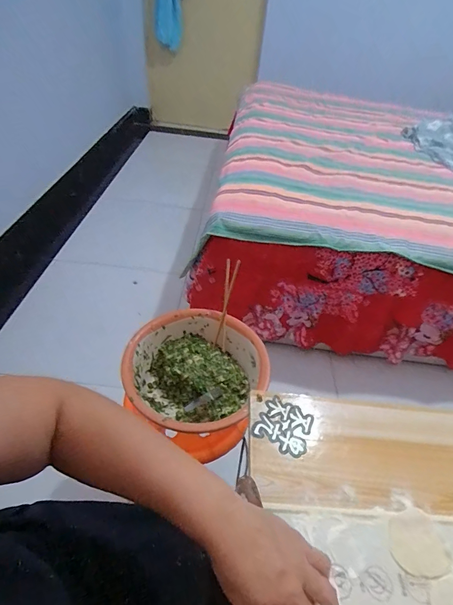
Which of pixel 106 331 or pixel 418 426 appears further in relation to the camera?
pixel 106 331

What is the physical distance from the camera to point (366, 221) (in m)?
1.027

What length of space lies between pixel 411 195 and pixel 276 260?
564 millimetres

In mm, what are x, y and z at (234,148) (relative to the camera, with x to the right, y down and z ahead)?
(32, -590, 1318)

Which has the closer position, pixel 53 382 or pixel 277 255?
pixel 53 382

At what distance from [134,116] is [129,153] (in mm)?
345

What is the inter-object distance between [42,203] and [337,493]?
1.861 metres

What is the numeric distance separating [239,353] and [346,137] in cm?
128.9

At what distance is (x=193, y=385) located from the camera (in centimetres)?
73.1

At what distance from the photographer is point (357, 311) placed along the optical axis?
3.590 ft

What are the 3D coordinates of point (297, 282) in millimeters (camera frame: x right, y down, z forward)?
(216, -61, 1053)

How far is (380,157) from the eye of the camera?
57.17 inches

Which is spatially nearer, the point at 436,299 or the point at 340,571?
the point at 340,571

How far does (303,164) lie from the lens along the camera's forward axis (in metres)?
1.282

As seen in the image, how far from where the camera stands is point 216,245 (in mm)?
1001

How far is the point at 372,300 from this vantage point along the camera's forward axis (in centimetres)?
107.0

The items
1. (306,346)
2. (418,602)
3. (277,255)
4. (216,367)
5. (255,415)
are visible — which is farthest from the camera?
(306,346)

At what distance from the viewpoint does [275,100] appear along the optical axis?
1824mm

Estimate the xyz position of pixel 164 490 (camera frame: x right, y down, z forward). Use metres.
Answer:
(-0.056, 0.172, 0.316)

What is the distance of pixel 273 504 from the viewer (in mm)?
408

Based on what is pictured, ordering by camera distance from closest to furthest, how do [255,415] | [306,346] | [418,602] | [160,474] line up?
[160,474], [418,602], [255,415], [306,346]

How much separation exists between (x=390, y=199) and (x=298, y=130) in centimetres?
66.7

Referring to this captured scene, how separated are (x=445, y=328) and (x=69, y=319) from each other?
4.592 ft
